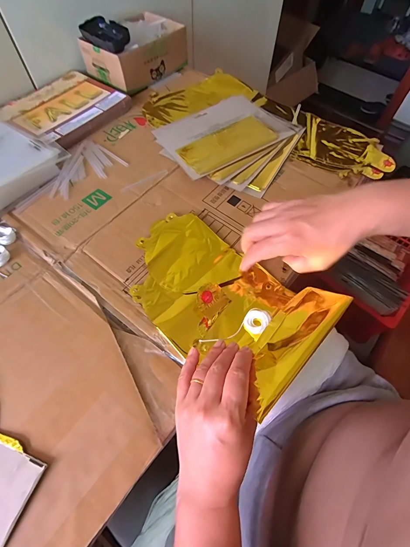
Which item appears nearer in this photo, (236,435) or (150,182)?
(236,435)

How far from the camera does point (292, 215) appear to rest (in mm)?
297

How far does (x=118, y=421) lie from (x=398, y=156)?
192.8cm

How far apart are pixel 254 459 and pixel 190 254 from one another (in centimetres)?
26.8

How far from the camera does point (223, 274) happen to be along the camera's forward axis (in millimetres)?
360

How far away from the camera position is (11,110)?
0.514 meters

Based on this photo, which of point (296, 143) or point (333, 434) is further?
point (296, 143)

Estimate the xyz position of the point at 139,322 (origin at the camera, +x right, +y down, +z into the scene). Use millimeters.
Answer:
(-78, 58, 332)

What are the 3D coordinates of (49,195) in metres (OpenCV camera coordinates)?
(-0.238, -0.120, 0.427)

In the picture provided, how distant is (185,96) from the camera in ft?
1.888

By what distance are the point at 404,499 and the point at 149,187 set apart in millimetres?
436

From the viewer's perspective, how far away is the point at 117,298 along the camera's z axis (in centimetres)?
34.7

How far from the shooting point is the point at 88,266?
14.39 inches

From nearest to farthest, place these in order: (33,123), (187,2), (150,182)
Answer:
1. (150,182)
2. (33,123)
3. (187,2)

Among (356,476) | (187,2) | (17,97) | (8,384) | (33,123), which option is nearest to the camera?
(356,476)

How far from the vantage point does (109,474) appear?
260 millimetres

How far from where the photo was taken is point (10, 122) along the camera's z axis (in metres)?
0.490

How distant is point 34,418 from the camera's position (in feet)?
0.914

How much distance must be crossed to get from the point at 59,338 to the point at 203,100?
0.520m

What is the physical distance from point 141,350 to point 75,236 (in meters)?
0.189

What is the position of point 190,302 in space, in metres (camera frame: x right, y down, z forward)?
(-0.018, 0.036, 0.346)

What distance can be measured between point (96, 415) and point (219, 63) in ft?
5.553
